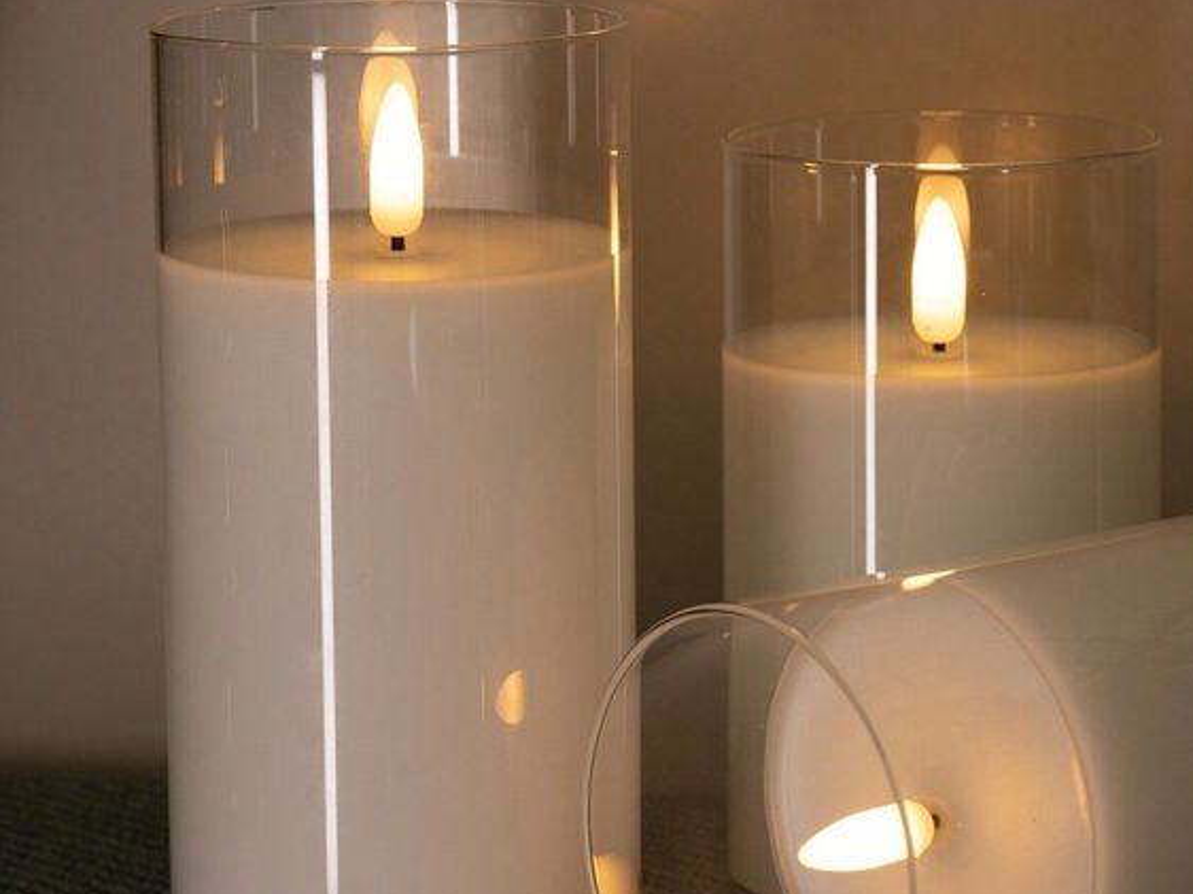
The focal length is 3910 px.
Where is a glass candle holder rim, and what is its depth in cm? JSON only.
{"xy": [595, 880], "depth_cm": 60.3}
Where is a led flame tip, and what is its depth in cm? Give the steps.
Pixel: (395, 166)
Opposite edges: (395, 238), (398, 83)
Size in the image = √((398 - 395)² + (238 - 83)²) = 155 px
True size ≈ 2.4 cm
Distance = focal length · true size / size in the image = 3910 · 2.4 / 155 = 60.5 cm
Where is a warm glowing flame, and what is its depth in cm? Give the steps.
Pixel: (939, 272)
Opposite edges: (939, 187), (939, 347)
Size in the image = 347 - 187 = 160 px
True size ≈ 2.6 cm
Distance = focal length · true size / size in the image = 3910 · 2.6 / 160 = 63.5 cm
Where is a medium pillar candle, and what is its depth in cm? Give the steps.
Pixel: (932, 355)
Opposite edges: (735, 871), (1041, 119)
Size in the image = √((1041 - 735)² + (871 - 119)²) = 812 px
True size ≈ 13.3 cm
Distance = focal length · true size / size in the image = 3910 · 13.3 / 812 = 64.0 cm
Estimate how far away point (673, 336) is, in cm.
72.1
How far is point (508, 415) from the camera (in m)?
0.61
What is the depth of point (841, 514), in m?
0.64
